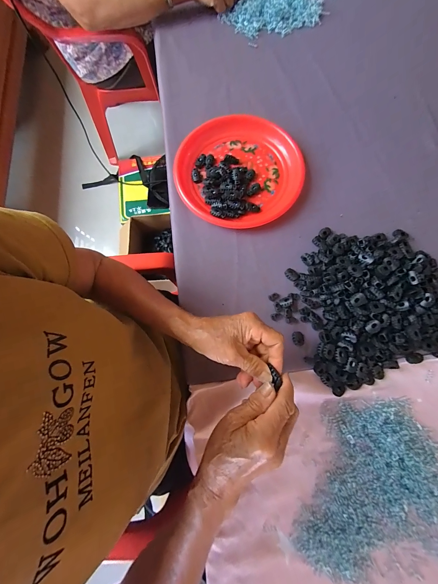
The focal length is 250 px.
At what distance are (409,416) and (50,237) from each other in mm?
530

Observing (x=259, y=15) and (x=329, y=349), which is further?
(x=259, y=15)

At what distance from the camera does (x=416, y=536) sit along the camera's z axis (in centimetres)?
36.8

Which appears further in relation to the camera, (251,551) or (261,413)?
(251,551)

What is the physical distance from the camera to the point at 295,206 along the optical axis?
1.417 ft

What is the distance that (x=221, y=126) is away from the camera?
0.450 meters

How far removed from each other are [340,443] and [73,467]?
0.346m

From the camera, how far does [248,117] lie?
0.446 meters

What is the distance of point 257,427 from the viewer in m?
0.250

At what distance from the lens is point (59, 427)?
0.195m

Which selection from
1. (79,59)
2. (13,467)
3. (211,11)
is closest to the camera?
(13,467)

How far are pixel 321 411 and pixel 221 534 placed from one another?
21.2 centimetres

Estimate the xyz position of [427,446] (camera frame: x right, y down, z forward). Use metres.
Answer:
(0.292, 0.211, 0.372)

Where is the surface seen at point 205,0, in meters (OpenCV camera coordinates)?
(-0.029, -0.643, 0.486)

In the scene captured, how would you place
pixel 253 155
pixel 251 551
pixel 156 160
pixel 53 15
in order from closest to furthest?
pixel 251 551
pixel 253 155
pixel 53 15
pixel 156 160

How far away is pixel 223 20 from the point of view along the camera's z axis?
0.512 m

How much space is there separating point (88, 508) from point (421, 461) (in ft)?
1.329

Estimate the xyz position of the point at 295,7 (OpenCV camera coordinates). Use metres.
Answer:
(0.172, -0.638, 0.497)

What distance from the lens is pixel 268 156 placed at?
1.482ft

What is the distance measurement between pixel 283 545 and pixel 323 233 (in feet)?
1.480

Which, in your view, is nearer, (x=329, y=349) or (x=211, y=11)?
(x=329, y=349)

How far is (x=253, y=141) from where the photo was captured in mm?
459

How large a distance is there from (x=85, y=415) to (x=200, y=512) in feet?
0.498
